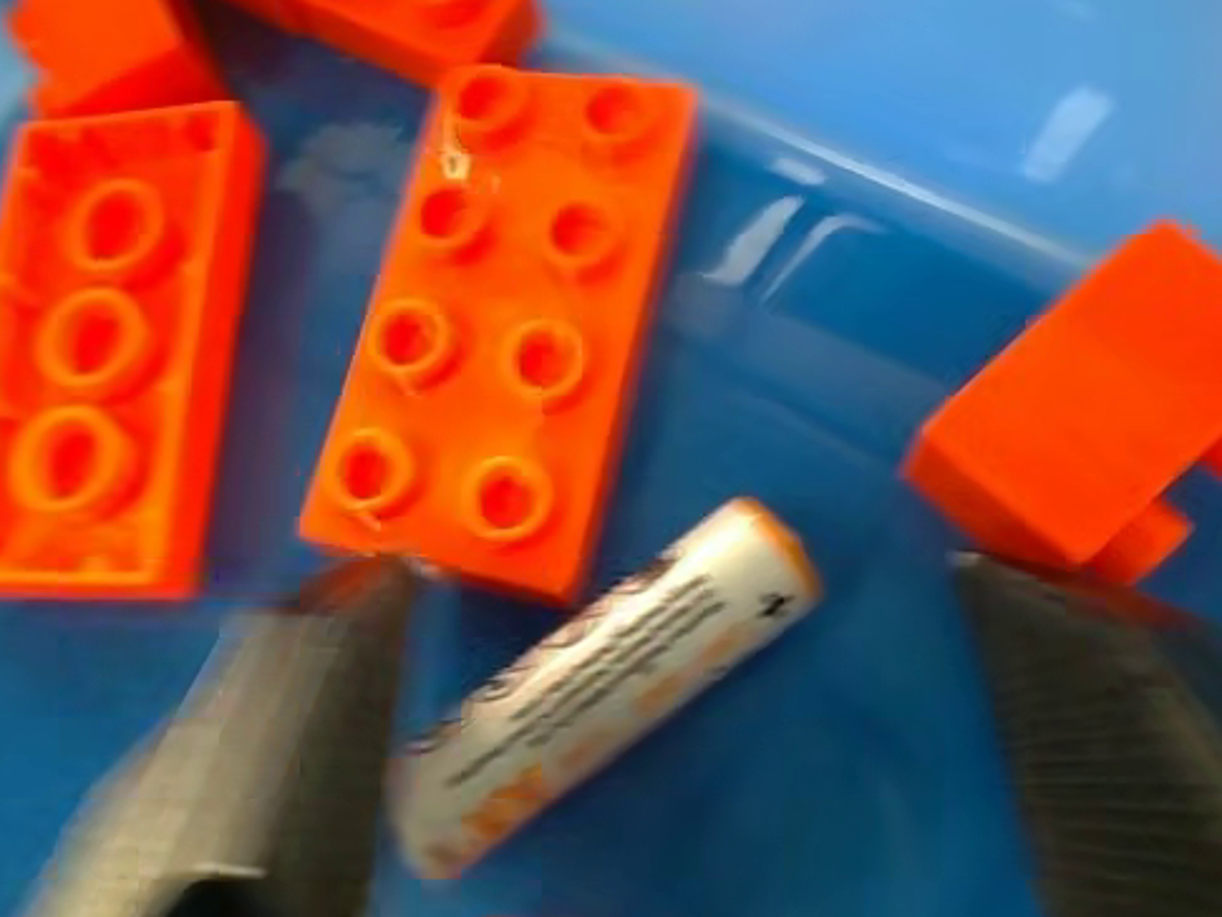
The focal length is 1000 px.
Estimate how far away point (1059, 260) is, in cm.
11.3
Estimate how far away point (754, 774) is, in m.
0.105
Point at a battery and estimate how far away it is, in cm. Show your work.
Pixel: (600, 681)
Edge pixels: (398, 838), (797, 535)
Size in the image = √((797 - 398)² + (838 - 535)²) = 501 px
Real size ≈ 5.1 cm
Depth = focal length × real size / size in the image = 1000 × 5.1 / 501 = 10.2 cm
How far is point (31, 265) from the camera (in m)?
0.120
